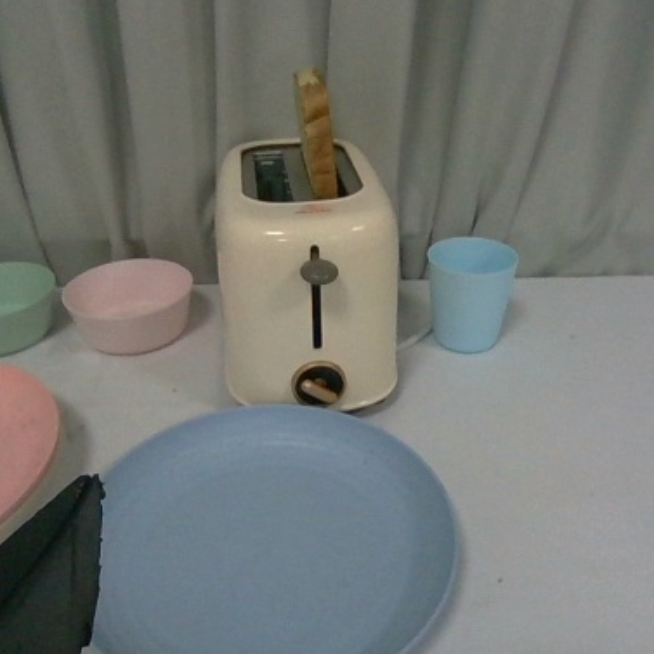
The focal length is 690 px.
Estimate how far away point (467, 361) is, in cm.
59.4
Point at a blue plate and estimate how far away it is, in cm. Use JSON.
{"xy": [278, 557], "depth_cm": 41.0}
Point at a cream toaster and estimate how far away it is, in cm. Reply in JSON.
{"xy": [309, 268], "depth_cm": 44.7}
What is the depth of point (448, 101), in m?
0.62
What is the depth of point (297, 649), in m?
0.36
